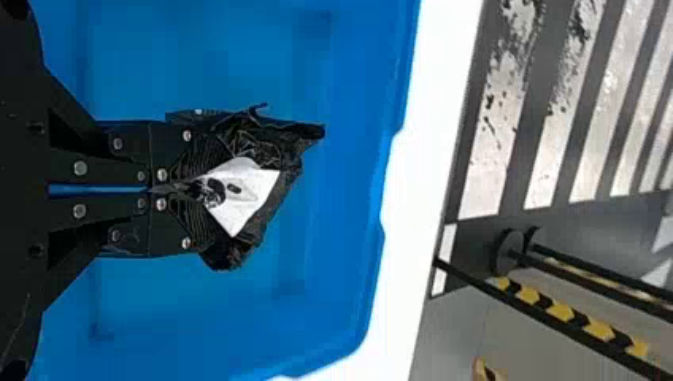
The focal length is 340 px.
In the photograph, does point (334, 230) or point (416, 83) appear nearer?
point (334, 230)

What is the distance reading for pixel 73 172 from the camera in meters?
0.107

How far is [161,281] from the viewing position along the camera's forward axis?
0.271m

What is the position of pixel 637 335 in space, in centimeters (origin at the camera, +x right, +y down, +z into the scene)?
(156.9, 76.7, 178.1)

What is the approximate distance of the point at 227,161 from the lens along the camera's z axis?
160 mm

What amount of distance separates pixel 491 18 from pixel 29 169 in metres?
1.878

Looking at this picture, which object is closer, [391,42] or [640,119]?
[391,42]

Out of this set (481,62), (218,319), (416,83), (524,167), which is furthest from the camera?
(524,167)

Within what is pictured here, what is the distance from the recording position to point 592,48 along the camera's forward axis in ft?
7.435

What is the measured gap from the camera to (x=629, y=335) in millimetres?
1774

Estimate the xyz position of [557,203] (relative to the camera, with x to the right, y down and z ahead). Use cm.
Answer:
(167.7, 11.2, 258.8)

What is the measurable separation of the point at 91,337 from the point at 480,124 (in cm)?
181.3

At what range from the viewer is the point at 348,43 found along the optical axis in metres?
0.286

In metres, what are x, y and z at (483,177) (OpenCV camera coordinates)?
(0.809, -0.068, 1.894)

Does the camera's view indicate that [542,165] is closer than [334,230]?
No

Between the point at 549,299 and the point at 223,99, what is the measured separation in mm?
2393

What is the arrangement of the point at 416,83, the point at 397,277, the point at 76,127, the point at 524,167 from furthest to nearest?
the point at 524,167, the point at 397,277, the point at 416,83, the point at 76,127

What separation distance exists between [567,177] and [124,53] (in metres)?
3.008

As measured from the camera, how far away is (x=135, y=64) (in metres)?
0.226

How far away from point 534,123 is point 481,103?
0.588m

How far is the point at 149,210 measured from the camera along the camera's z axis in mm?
137

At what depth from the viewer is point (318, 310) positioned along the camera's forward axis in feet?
1.079

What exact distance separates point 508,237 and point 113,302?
7.632ft
